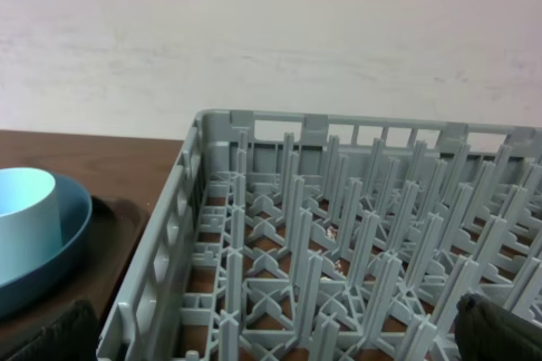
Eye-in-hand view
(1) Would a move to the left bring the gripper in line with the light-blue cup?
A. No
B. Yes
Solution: B
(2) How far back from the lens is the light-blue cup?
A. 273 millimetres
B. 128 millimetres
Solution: A
